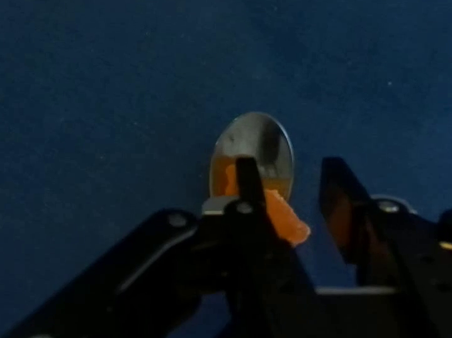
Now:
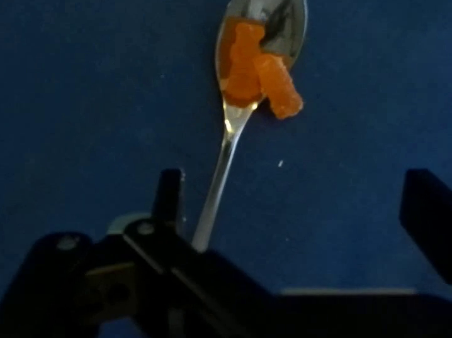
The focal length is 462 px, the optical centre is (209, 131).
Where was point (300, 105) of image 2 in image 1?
[308, 231]
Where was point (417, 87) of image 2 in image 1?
[425, 185]
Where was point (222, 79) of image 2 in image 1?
hidden
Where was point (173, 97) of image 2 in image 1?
hidden
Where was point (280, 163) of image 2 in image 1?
hidden
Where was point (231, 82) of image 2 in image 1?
hidden
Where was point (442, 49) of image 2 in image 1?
[441, 141]
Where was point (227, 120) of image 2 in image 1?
hidden
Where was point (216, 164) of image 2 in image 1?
hidden
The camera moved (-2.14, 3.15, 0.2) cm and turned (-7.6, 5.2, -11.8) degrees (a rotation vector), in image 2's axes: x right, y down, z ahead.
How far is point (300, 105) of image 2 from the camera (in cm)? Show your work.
Same point in image 1: (308, 231)
Lens distortion: small
Corrected for the turn = (308, 231) rotated by (7.6, -5.2, 11.8) degrees = (248, 181)
Parallax in y = 181 - 105 = 76 px
Pixels from centre = 181 - 131 = 50 px
Depth = (focal length * move down - pixels from centre * move ahead) / parallax = (462 * 3.15 - 50 * 0.2) / 76 = (1455.3 - 10) / 76 = 1445.3 / 76 = 19.0 cm
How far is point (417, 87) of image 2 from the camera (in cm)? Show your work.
Same point in image 1: (425, 185)
Lens distortion: small
Corrected for the turn = (425, 185) rotated by (7.6, -5.2, 11.8) degrees = (365, 160)
Parallax in y = 160 - 87 = 73 px
Pixels from centre = 160 - 131 = 29 px
Depth = (focal length * move down - pixels from centre * move ahead) / parallax = (462 * 3.15 - 29 * 0.2) / 73 = (1455.3 - 5.8) / 73 = 1449.5 / 73 = 19.9 cm
